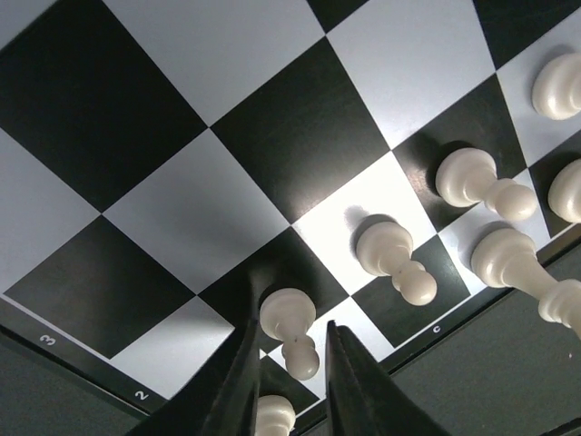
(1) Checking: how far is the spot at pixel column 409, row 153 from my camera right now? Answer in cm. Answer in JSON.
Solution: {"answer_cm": 9.0}
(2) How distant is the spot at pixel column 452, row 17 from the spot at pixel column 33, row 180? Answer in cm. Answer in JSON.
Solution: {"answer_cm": 9.7}
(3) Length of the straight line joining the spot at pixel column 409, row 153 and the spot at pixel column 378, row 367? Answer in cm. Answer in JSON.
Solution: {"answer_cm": 5.2}
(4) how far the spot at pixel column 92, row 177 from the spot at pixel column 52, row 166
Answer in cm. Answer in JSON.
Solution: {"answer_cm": 0.8}
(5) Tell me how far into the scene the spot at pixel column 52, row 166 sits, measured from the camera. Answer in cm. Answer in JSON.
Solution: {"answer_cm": 7.3}
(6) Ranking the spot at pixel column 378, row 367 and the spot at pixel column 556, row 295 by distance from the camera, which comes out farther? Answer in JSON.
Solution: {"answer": "spot at pixel column 556, row 295"}
